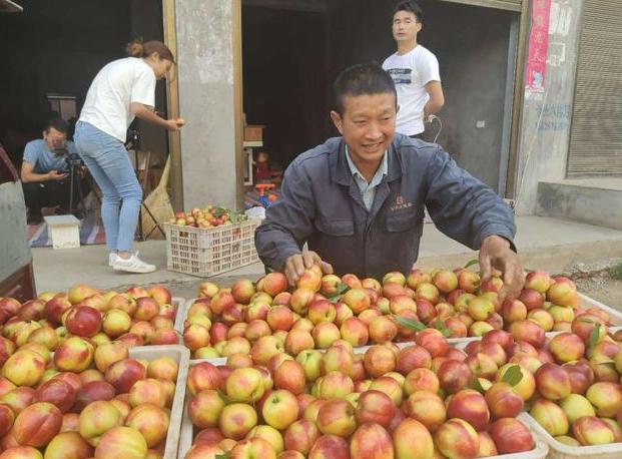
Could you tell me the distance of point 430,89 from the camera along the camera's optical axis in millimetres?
4566

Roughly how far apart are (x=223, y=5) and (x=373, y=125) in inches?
153

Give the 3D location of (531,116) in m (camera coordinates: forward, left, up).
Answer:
(7.46, -3.08, 1.57)

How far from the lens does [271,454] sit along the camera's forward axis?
1.15 m

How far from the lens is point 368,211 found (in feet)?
8.55

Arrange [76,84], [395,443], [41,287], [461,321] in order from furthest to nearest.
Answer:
[76,84], [41,287], [461,321], [395,443]

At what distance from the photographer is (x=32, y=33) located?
13.1m

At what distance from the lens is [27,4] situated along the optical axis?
10375mm

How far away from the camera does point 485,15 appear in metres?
7.84

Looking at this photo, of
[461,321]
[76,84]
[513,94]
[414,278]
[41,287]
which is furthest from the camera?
[76,84]

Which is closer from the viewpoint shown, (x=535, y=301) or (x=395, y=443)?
(x=395, y=443)

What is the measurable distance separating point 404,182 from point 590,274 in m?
4.67

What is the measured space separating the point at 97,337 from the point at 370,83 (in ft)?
4.70

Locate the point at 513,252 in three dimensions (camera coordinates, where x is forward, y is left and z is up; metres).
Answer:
(2.00, -0.76, -0.08)

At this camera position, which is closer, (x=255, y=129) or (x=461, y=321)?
(x=461, y=321)

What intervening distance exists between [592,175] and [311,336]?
7953 mm

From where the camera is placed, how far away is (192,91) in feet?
18.1

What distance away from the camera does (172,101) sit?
5.49m

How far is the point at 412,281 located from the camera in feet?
7.22

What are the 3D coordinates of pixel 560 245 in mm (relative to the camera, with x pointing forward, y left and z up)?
(6164, -2875, -179)

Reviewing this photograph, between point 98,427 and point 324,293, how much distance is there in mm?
973

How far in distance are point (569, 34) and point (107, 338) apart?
7.68m

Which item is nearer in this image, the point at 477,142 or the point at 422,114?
the point at 422,114
